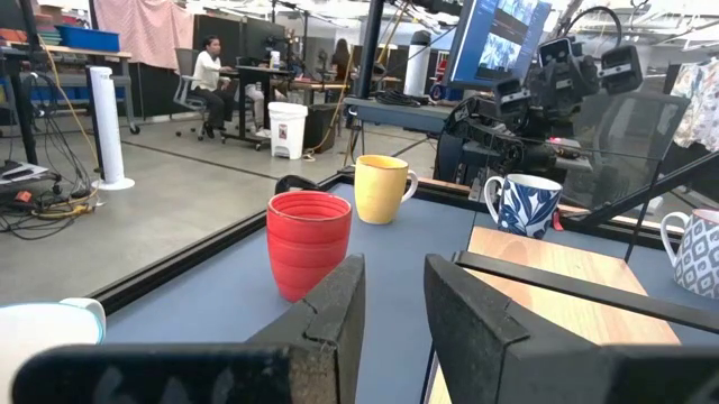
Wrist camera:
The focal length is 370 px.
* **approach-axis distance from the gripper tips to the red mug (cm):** 22.8
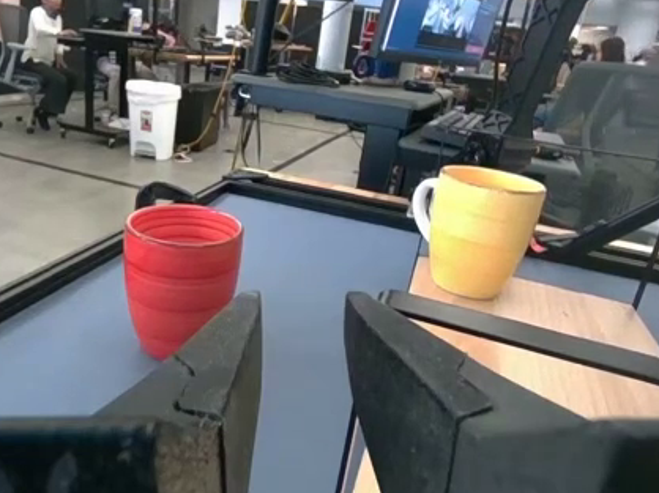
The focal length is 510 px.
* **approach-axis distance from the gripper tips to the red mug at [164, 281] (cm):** 22.7
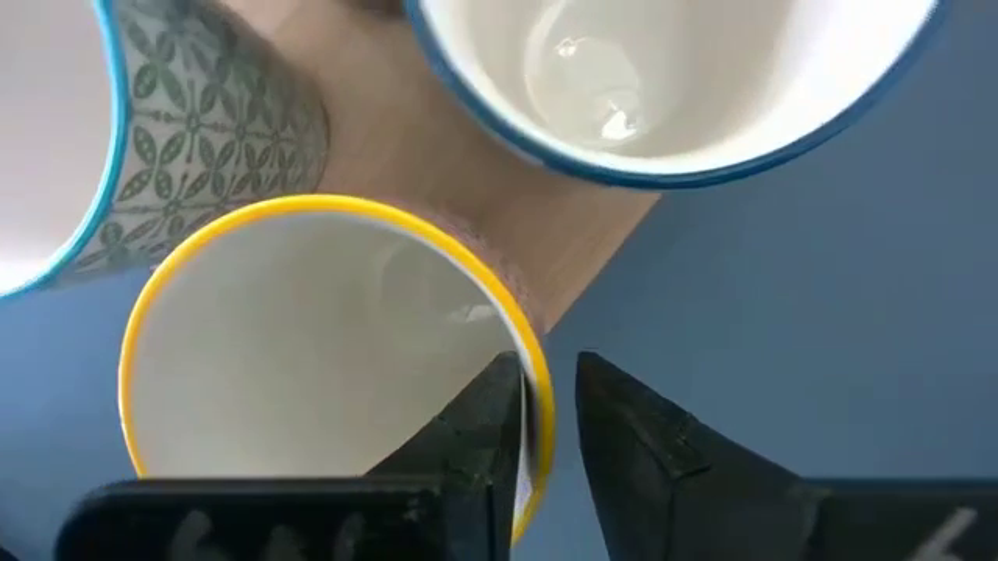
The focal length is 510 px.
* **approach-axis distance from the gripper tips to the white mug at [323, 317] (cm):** 4.2
